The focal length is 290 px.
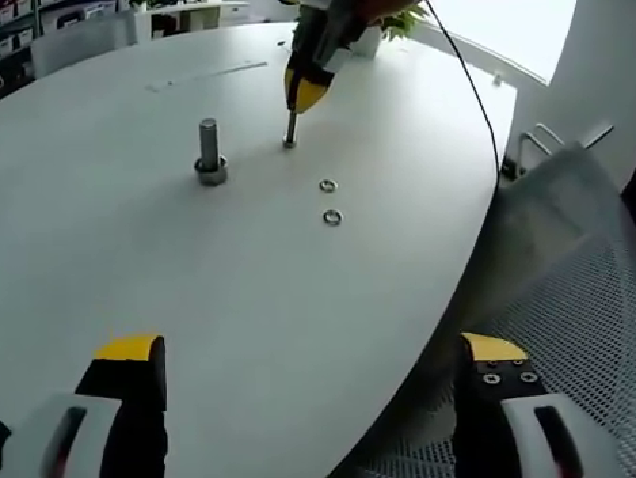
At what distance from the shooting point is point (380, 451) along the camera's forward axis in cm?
14.9

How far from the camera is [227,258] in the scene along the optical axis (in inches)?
8.94

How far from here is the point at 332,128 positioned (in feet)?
1.327

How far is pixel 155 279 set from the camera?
7.87 inches

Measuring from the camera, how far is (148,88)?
43.0 centimetres

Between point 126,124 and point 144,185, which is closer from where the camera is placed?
point 144,185

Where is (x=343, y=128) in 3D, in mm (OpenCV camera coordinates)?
(40, -166, 410)

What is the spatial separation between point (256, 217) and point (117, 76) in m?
0.589

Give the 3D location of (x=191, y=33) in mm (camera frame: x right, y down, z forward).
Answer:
(-497, -813, 846)

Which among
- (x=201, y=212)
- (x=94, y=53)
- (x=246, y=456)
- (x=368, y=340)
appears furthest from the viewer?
(x=94, y=53)

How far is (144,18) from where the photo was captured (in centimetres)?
162.4

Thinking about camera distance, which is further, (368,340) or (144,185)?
(144,185)

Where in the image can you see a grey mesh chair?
(558, 277)

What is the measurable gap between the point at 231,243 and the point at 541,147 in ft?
4.556

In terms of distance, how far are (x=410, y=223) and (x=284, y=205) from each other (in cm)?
13.3

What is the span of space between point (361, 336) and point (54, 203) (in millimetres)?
344

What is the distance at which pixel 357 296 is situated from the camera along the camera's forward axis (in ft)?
0.740

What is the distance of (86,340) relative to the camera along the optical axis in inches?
5.95
